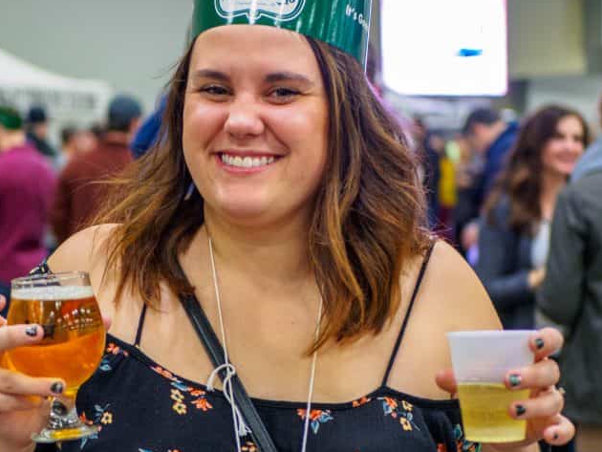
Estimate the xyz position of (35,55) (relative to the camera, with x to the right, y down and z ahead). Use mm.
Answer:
(-2550, -1635, 10716)

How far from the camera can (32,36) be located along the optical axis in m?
10.7

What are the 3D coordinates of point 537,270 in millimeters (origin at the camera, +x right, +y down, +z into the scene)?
(826, 157, 3955)

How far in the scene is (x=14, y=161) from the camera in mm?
5720

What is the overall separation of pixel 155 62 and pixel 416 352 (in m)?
10.6

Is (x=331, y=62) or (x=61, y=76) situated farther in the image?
(x=61, y=76)

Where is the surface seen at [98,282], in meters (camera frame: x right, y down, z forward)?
(-0.33, 0.09, 1.85)

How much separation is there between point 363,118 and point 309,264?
258mm

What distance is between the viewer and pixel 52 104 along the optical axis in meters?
8.62

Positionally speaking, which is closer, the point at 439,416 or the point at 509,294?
the point at 439,416

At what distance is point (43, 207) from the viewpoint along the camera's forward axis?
573 centimetres

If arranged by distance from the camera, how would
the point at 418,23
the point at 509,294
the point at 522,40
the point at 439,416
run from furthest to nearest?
1. the point at 522,40
2. the point at 418,23
3. the point at 509,294
4. the point at 439,416

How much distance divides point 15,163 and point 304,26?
420 centimetres

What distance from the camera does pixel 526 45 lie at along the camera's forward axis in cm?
1838

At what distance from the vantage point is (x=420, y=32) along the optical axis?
17.9 feet

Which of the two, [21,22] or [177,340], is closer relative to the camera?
[177,340]

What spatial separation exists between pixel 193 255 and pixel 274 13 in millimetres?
428

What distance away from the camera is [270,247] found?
1.86 metres

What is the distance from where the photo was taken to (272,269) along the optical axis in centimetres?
186

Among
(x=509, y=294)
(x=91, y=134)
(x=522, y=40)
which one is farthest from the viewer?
(x=522, y=40)

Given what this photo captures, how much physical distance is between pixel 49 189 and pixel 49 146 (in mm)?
2560

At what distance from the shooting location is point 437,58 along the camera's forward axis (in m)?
5.45

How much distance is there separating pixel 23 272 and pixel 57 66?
5.75 m
